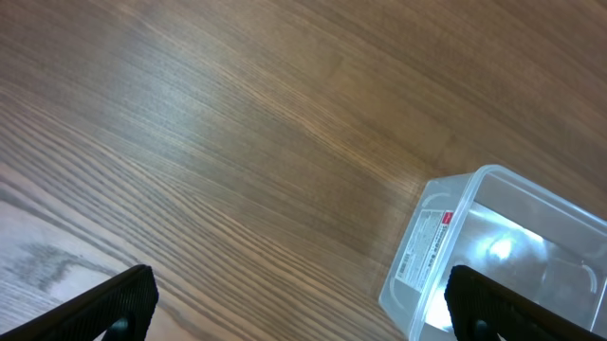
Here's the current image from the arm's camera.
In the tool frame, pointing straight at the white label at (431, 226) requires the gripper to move down.
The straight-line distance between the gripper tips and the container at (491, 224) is 368 mm.
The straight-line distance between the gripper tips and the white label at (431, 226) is 243 mm.
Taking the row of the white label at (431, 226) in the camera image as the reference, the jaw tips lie below it.
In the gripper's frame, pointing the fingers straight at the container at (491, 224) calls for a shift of 232 mm to the right and 153 mm down.
